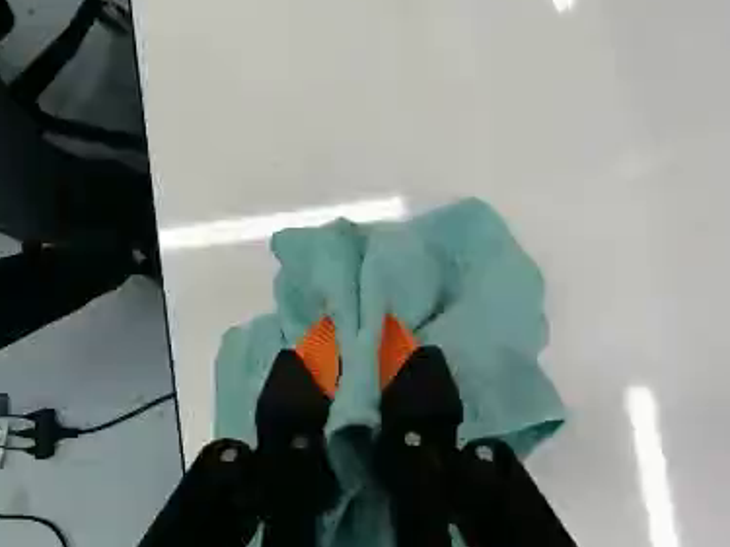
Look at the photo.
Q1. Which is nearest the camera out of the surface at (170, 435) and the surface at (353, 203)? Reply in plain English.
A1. Of the two, the surface at (170, 435) and the surface at (353, 203), the one nearest the camera is the surface at (353, 203).

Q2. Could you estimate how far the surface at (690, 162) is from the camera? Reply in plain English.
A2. In this image, the depth of the surface at (690, 162) is roughly 288 mm.

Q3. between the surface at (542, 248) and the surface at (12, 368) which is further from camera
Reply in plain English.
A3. Of the surface at (542, 248) and the surface at (12, 368), the one with the larger depth is the surface at (12, 368).

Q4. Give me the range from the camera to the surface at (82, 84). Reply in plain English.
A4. Measured from the camera, the surface at (82, 84) is 1132 mm away.

